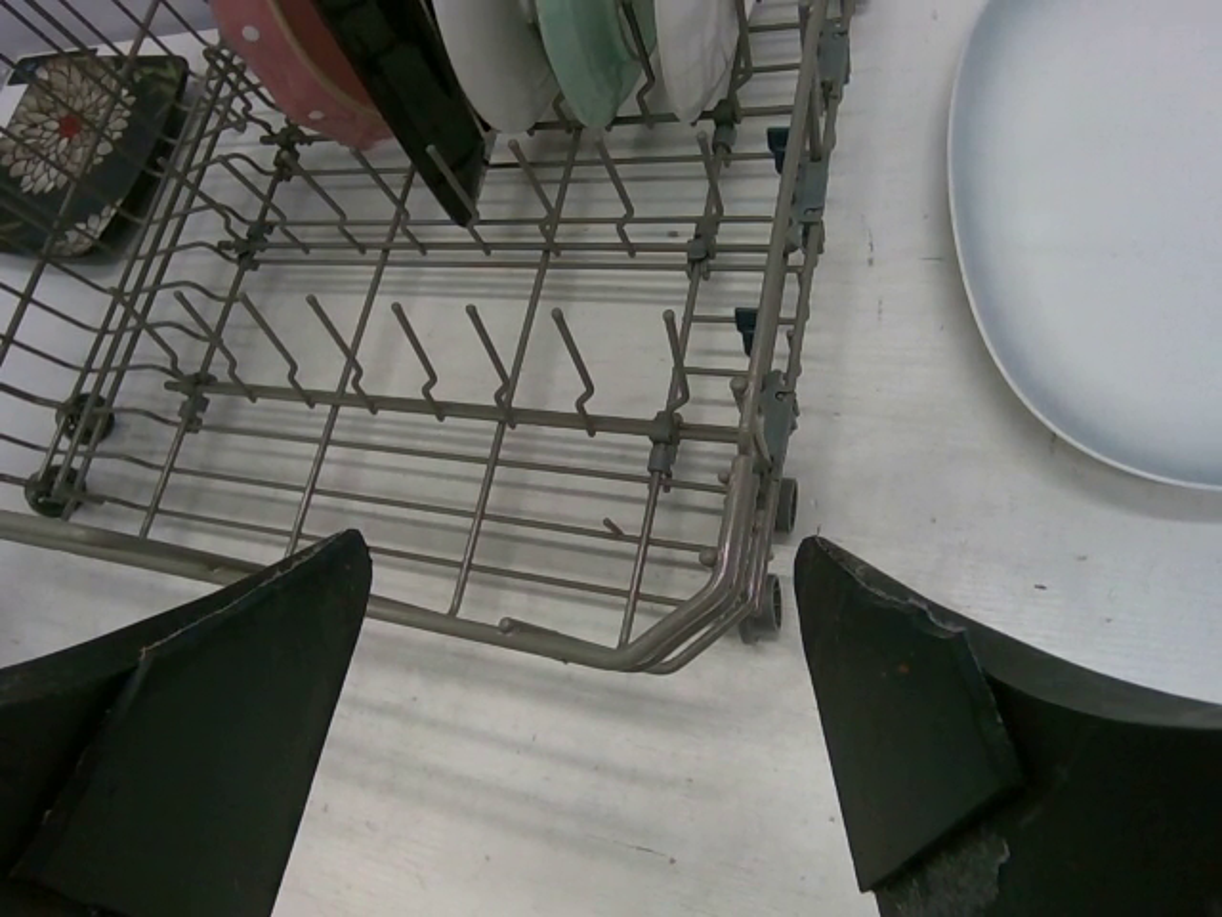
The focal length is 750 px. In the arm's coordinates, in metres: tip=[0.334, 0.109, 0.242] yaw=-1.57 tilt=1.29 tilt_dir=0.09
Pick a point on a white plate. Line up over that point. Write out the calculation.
White plate: pixel (1083, 109)
Going straight down, the gripper lands at: (664, 619)
Offset right in the picture ≈ 0.196 m
Offset up in the picture ≈ 0.282 m
Picture right, in the arm's axes = (cos(yaw), sin(yaw)) = (cos(-1.57), sin(-1.57)) = (0.001, -1.000)
Picture up, in the arm's axes = (-sin(yaw), cos(yaw)) = (1.000, 0.001)
Move = offset right × picture right + offset up × picture up = 0.196 × (0.001, -1.000) + 0.282 × (1.000, 0.001) = (0.282, -0.196) m
Goal = tip + move = (0.334, 0.109) + (0.282, -0.196) = (0.616, -0.087) m
Length of the move = √(0.282² + (-0.196)²) = 0.343 m
Already lined up (within 0.02 m)? 0.343 ≥ 0.02, so no
